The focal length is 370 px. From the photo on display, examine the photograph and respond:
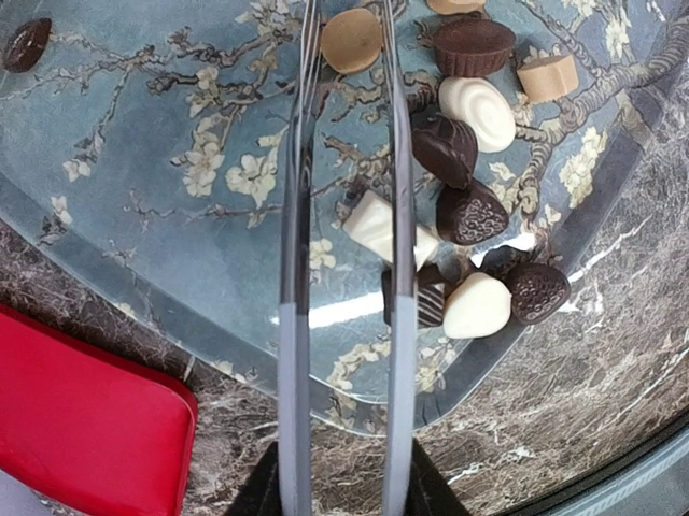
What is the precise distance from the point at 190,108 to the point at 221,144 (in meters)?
0.021

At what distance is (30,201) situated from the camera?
0.138 metres

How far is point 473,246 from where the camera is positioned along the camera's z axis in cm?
16.6

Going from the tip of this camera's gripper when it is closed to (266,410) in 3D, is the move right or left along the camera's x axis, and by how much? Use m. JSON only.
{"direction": "left", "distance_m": 0.041}

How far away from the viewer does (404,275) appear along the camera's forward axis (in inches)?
2.68

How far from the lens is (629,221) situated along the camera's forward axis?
176mm

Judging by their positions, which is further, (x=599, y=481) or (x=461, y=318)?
(x=599, y=481)

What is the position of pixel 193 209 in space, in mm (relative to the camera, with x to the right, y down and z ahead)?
(-61, -22, 150)

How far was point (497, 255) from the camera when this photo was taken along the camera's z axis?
6.66 inches

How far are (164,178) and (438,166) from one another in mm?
114

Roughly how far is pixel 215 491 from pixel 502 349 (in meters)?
0.210

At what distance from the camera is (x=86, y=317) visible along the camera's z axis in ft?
0.549

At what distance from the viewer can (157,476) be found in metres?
0.204

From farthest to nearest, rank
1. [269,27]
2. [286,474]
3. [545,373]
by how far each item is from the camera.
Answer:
[545,373], [269,27], [286,474]

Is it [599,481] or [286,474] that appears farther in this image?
[599,481]

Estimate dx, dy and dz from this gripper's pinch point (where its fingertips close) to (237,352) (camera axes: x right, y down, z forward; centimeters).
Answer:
(-4.9, -1.0, 7.5)

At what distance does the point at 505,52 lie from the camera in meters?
0.117

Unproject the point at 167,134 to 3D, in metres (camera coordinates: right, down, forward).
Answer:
(-0.071, -0.052, 0.139)

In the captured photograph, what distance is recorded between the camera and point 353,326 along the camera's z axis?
0.572ft

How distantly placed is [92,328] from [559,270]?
245mm

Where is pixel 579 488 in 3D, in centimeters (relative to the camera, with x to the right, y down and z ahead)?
(24.4, 22.9, 26.3)

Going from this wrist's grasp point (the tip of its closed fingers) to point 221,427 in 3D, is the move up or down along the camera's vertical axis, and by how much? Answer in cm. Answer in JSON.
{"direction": "down", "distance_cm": 4.5}

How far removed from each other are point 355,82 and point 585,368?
0.758ft

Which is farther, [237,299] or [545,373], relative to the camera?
[545,373]

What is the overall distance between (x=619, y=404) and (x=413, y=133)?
0.283m

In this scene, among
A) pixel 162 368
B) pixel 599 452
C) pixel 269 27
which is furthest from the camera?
pixel 599 452

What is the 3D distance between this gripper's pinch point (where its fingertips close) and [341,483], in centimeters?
15.9
